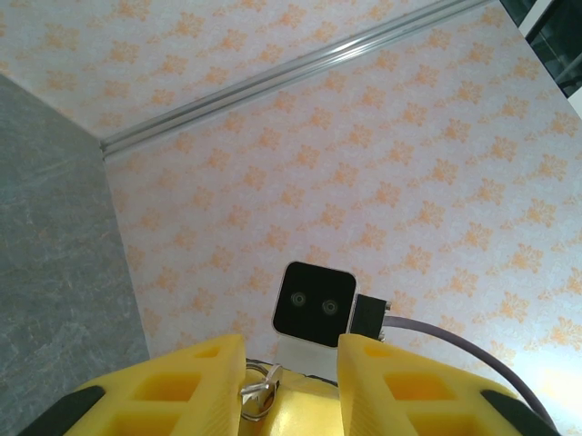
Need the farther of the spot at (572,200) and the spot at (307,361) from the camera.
the spot at (572,200)
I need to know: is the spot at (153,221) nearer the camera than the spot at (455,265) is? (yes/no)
no
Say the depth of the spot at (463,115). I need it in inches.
~29.4 inches
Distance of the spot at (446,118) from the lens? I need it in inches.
~29.5 inches
